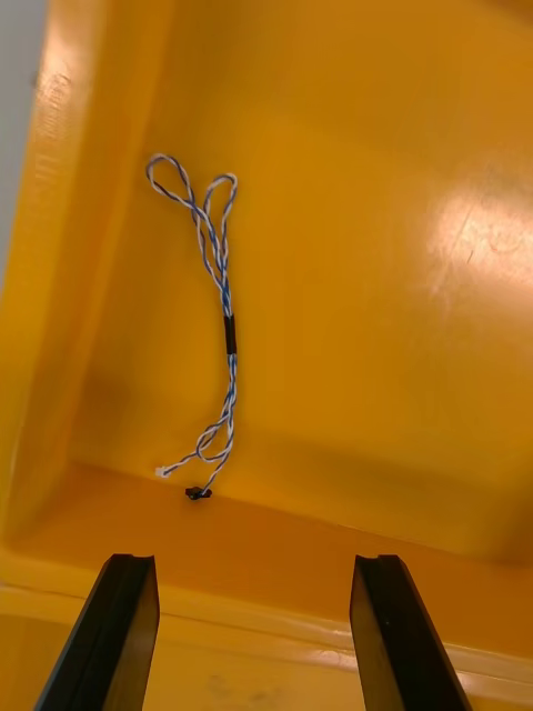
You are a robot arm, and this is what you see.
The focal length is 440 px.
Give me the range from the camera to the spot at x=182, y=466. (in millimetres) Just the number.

240

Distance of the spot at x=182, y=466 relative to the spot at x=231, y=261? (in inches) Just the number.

4.5

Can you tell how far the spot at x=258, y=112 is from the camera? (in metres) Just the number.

0.191

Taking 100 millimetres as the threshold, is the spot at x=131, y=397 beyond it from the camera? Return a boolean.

True

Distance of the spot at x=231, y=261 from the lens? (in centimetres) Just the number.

20.9

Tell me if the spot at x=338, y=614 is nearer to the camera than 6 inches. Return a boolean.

False

